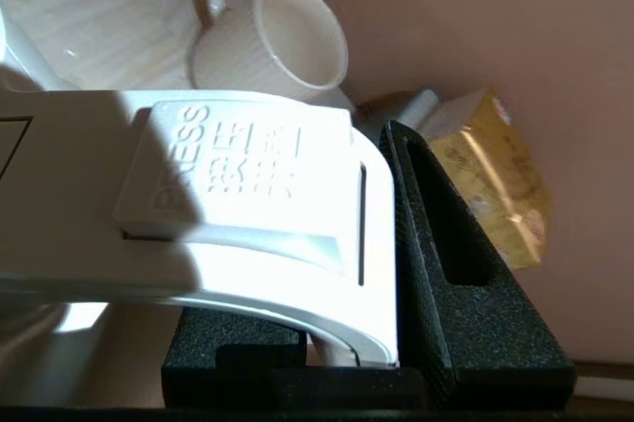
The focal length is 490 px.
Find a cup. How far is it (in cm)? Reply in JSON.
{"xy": [270, 50], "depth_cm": 33.8}
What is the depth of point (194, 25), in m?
0.417
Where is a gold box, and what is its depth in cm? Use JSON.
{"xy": [471, 137], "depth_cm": 39.0}
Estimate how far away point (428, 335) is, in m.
0.069
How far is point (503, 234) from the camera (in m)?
0.410
